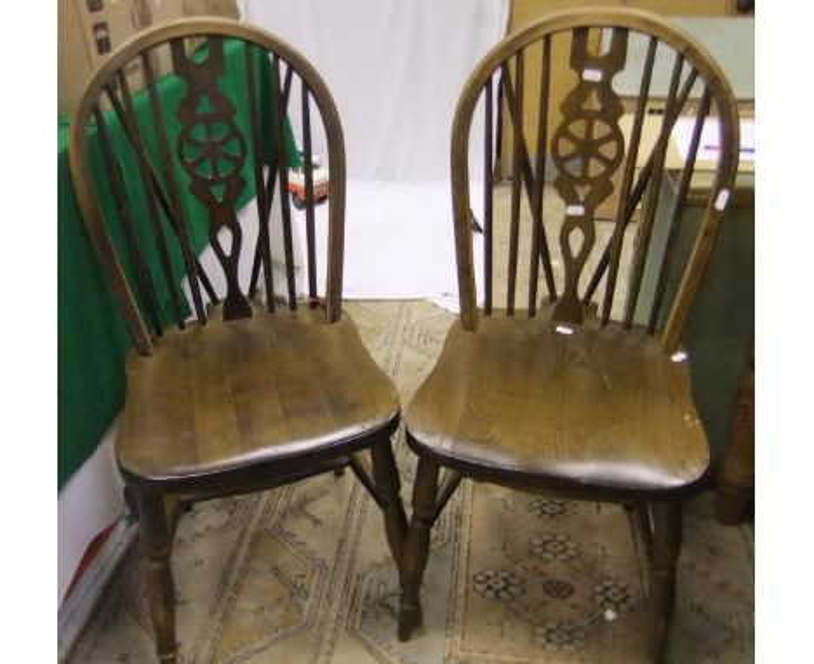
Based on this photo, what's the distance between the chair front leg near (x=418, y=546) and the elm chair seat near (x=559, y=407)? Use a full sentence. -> A string stretched from the chair front leg near (x=418, y=546) to the elm chair seat near (x=559, y=407) would measure 30 centimetres.
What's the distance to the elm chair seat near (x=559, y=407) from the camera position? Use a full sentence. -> The range from the camera to the elm chair seat near (x=559, y=407) is 166 centimetres.
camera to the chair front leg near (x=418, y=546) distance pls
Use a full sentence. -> The chair front leg near (x=418, y=546) lies at roughly 174 centimetres from the camera.
